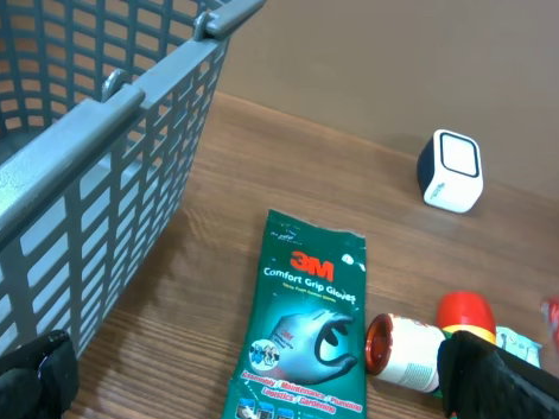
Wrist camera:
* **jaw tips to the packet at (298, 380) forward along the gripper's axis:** 7.2 inches.
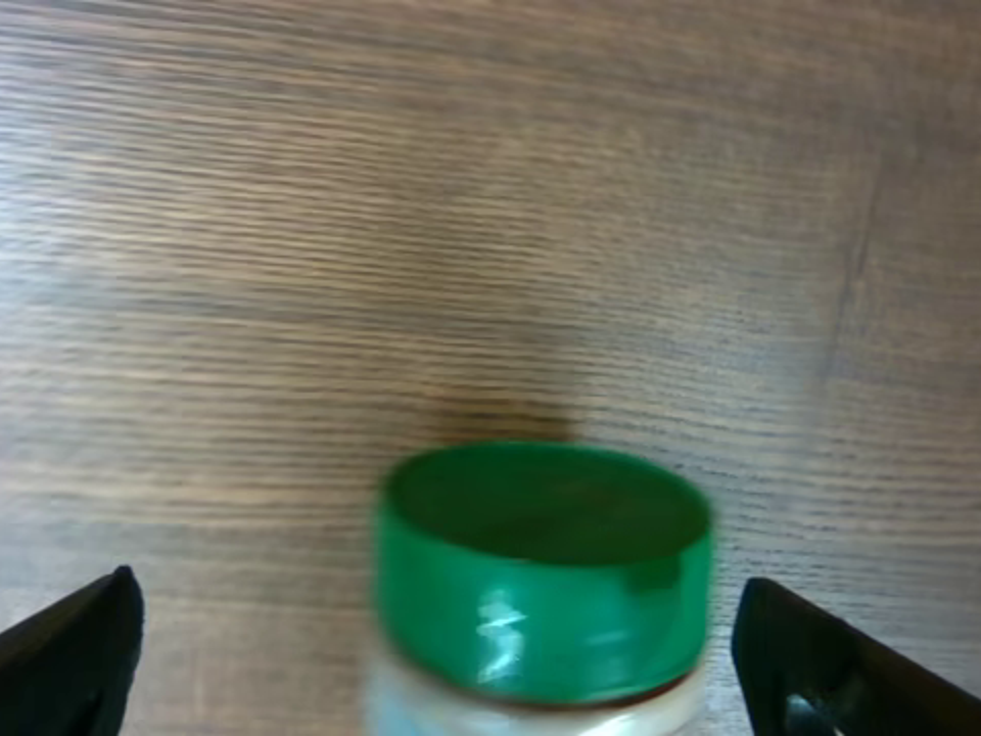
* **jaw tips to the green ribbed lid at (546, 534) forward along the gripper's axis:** 1.1 inches.
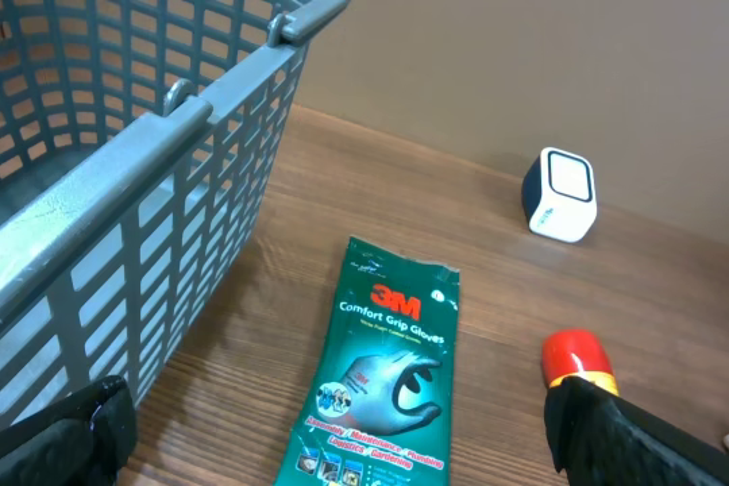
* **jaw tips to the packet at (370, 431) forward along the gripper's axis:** 7.2 inches.
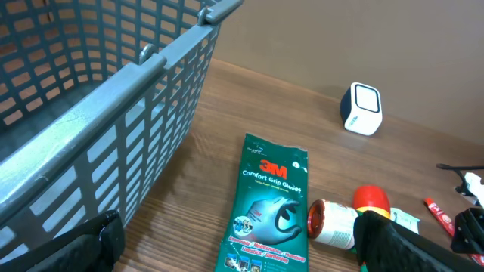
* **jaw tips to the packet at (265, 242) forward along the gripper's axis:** 7.2 inches.
